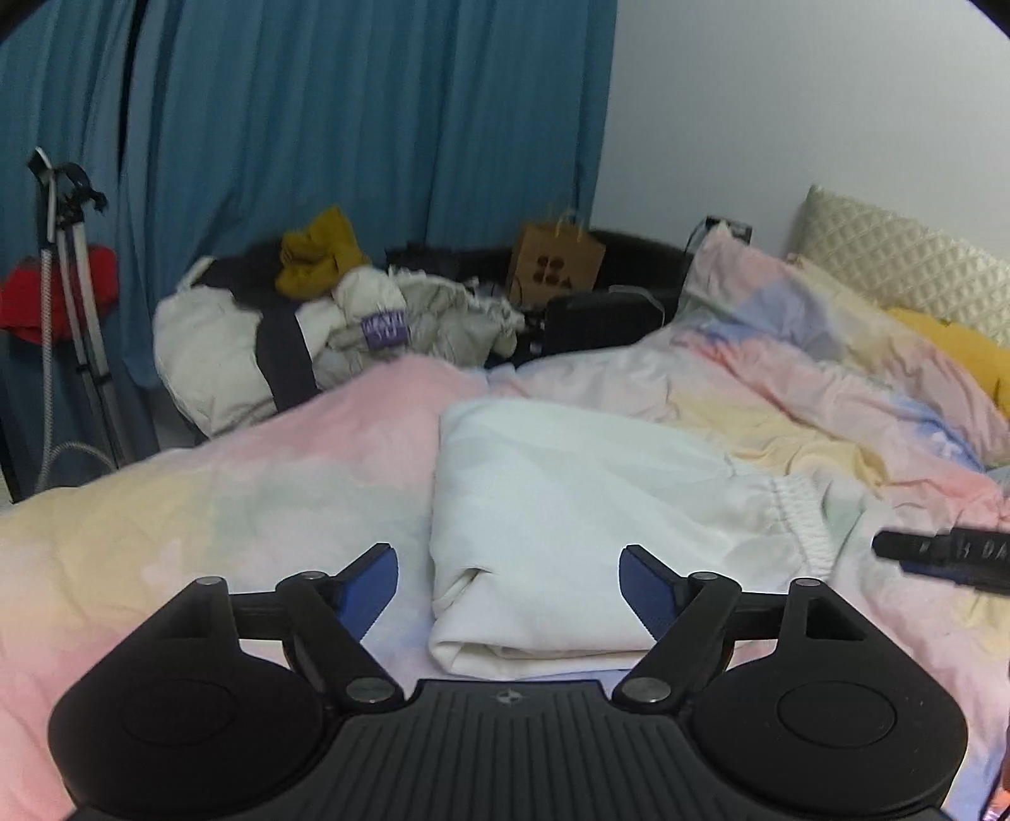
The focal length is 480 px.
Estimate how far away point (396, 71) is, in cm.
116.1
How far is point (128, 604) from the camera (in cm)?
27.3
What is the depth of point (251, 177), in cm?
109.9
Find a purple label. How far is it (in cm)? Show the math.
Pixel: (384, 329)
Endpoints: (363, 333), (406, 325)
Apparent size = √((406 − 363)² + (333 − 325)²) = 44 px
Real size ≈ 10.0 cm
Distance from the camera = focal length × real size / apparent size = 480 × 10.0 / 44 = 109.1 cm
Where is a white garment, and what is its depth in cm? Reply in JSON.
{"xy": [545, 491], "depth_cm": 40.0}
